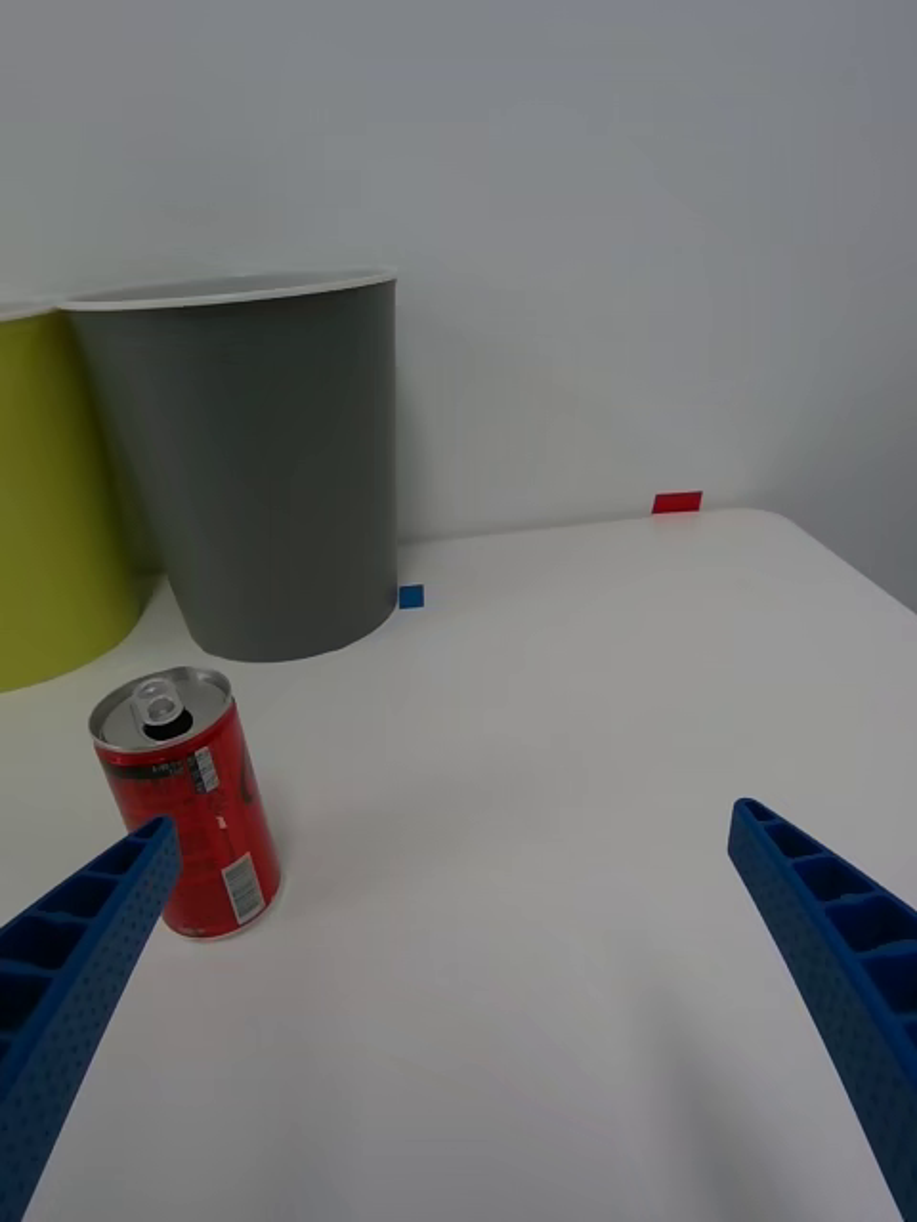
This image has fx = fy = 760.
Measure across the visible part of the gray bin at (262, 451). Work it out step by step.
Actual size ~ 28.1 cm
Edge pixels: (229, 277), (246, 659)
Size in the image = sqrt((246 - 229)**2 + (659 - 277)**2) = 382 px
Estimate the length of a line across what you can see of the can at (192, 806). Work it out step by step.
Actual size ~ 11.1 cm
Edge pixels: (148, 674), (234, 931)
Size in the image = sqrt((234 - 148)**2 + (931 - 674)**2) = 271 px
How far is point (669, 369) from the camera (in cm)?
61.5
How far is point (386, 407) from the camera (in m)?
0.48
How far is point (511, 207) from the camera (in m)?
0.55
